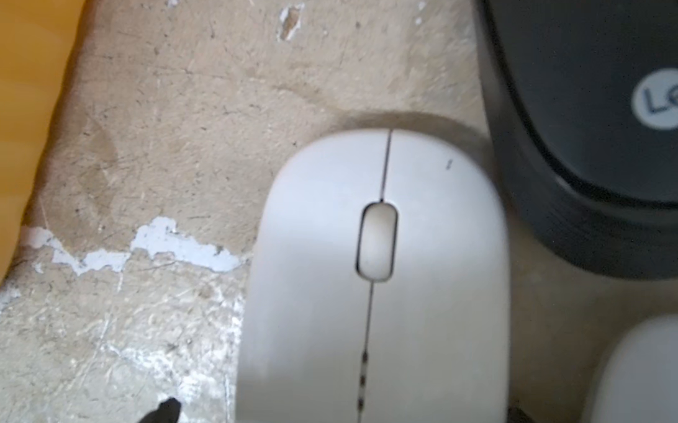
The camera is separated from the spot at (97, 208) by 131 millimeters.
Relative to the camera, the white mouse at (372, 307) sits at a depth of 86 millimeters.
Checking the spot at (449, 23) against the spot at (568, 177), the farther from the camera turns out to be the spot at (449, 23).
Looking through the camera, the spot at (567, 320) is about 104 millimeters away.
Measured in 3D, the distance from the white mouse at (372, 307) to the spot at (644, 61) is 63 millimeters.
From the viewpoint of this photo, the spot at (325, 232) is 92 millimeters away.
